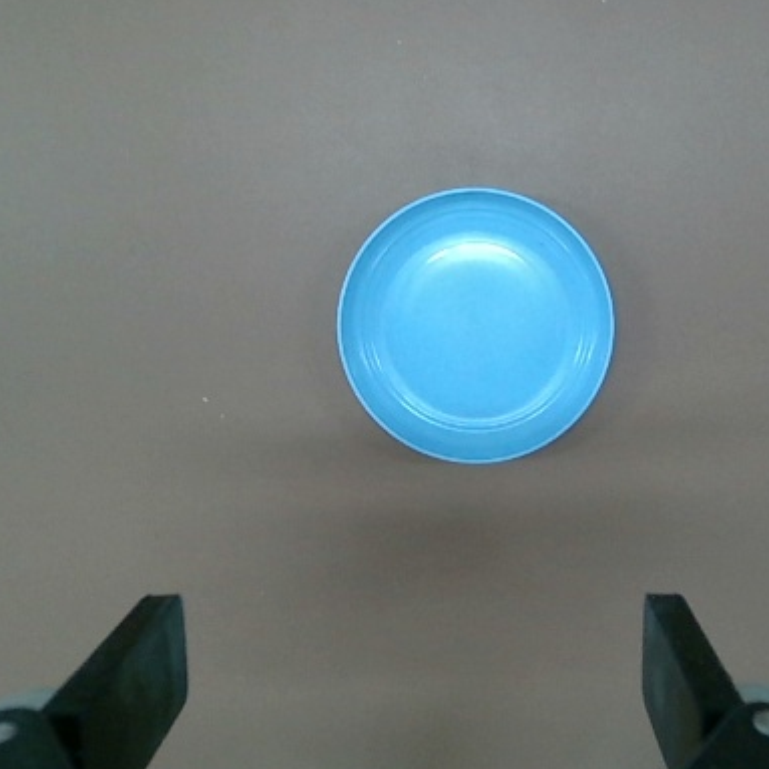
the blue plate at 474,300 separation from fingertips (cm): 41.4
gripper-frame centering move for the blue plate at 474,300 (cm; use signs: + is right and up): 1.6, 3.9
